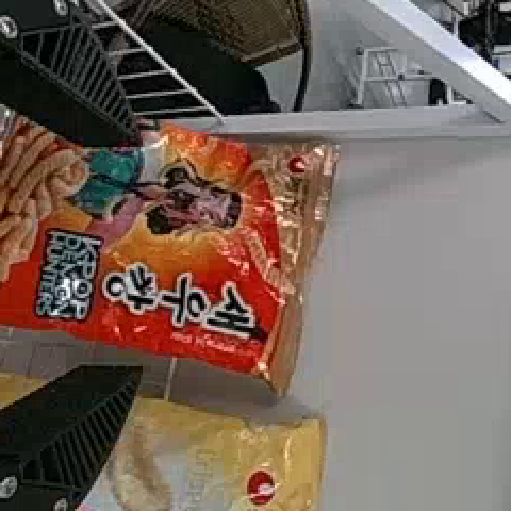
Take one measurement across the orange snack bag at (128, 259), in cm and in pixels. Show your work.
Actual span ≈ 13.6 cm
Edge pixels: (112, 340), (156, 130)
Span in pixels = √((156 - 112)² + (340 - 130)²) = 215 px
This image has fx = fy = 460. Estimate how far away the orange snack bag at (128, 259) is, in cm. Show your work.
Distance = focal length · actual span / span in pixels = 460 · 13.6 / 215 = 29.1 cm
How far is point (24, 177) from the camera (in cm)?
27.6
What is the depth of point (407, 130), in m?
0.30
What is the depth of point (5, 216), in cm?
27.2
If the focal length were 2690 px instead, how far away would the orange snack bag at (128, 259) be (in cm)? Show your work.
Distance = focal length · actual span / span in pixels = 2690 · 13.6 / 215 = 170.2 cm
